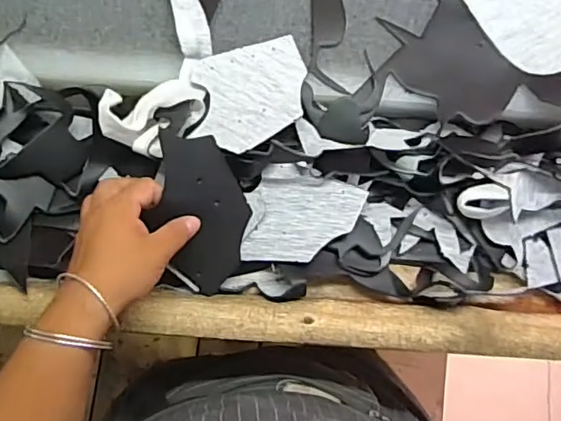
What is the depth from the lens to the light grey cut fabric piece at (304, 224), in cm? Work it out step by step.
Edge pixels: (247, 199), (366, 199)
Real span across the view ≈ 10.6 cm
Span in the image = 366 − 247 = 119 px
Focal length ≈ 540 px
Depth = focal length × real span / span in the image = 540 × 10.6 / 119 = 48.1 cm
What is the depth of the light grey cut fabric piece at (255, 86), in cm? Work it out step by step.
Edge pixels: (248, 45), (247, 150)
Real span across the view ≈ 9.4 cm
Span in the image = √((248 − 247)² + (150 − 45)²) = 105 px
Depth = focal length × real span / span in the image = 540 × 9.4 / 105 = 48.3 cm
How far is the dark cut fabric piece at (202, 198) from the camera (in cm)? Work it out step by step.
Edge pixels: (206, 136), (205, 295)
Real span across the view ≈ 13.7 cm
Span in the image = √((206 − 205)² + (295 − 136)²) = 159 px
Depth = focal length × real span / span in the image = 540 × 13.7 / 159 = 46.5 cm
